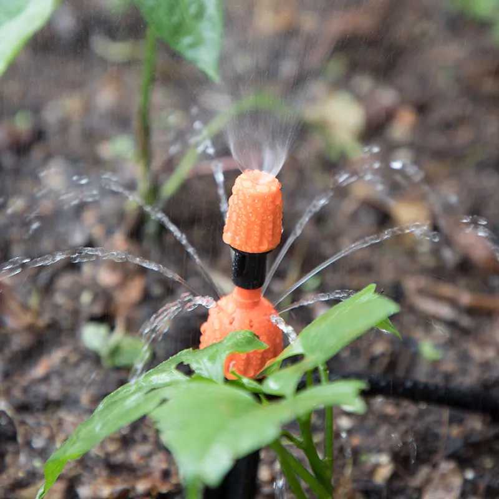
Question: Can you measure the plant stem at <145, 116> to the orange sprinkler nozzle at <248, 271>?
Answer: 12.5 centimetres

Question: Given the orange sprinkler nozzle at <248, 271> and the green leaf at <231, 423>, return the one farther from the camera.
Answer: the orange sprinkler nozzle

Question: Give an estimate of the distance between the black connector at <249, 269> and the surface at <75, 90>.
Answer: 26.6 centimetres

